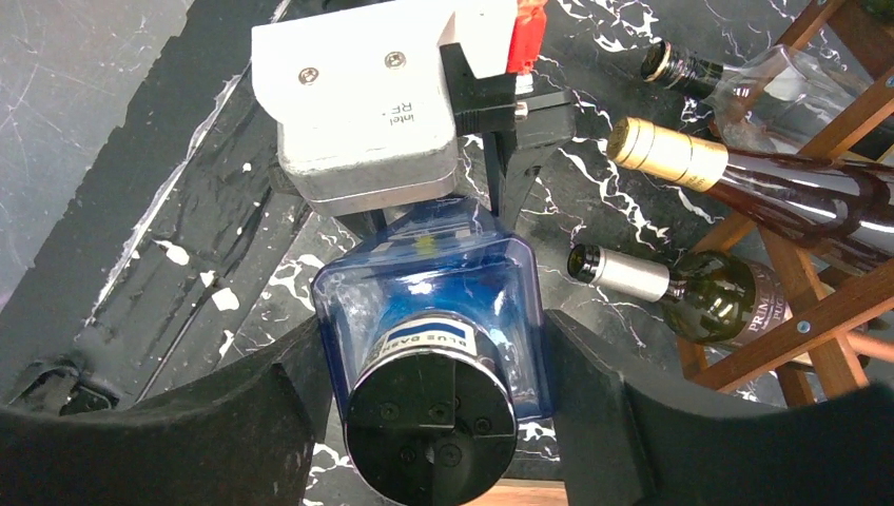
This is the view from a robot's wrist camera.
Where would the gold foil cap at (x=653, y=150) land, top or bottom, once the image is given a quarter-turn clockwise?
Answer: bottom
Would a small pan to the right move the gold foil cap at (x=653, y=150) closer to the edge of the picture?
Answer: no
